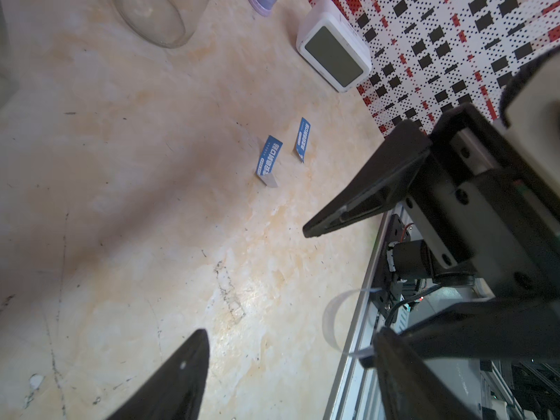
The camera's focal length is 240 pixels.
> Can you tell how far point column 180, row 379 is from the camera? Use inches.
2.8
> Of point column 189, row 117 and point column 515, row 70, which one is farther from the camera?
point column 515, row 70
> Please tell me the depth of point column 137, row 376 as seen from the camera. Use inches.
6.9
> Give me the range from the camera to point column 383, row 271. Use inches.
15.6
